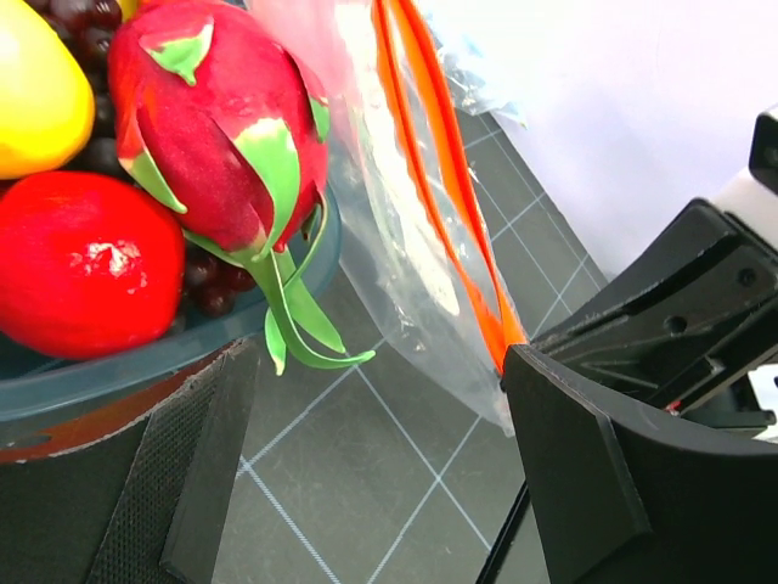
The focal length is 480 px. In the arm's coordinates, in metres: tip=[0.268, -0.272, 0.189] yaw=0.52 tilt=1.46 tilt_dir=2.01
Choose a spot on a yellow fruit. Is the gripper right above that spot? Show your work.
Yellow fruit: pixel (46, 102)
Spot straight below the gripper: (206, 460)
Gap right in the image ≈ -0.115 m
Gap up in the image ≈ 0.088 m
Image right, in the arm's axes = (cos(yaw), sin(yaw)) = (cos(0.52), sin(0.52)) = (0.868, 0.497)
Image up, in the arm's axes = (-sin(yaw), cos(yaw)) = (-0.497, 0.868)
Move = gap right × image right + gap up × image up = -0.115 × (0.868, 0.497) + 0.088 × (-0.497, 0.868) = (-0.144, 0.019) m
New position = tip + move = (0.268, -0.272) + (-0.144, 0.019) = (0.124, -0.253) m
Distance to move = √((-0.144)² + 0.019²) = 0.145 m
Lined up (within 0.02 m)? 0.145 ≥ 0.02, so no
